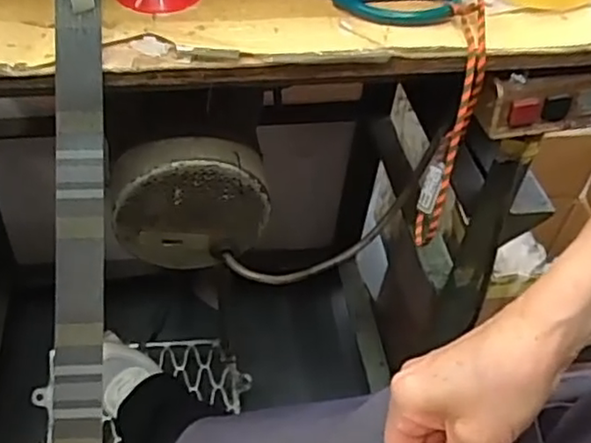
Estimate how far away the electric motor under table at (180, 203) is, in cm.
58.5
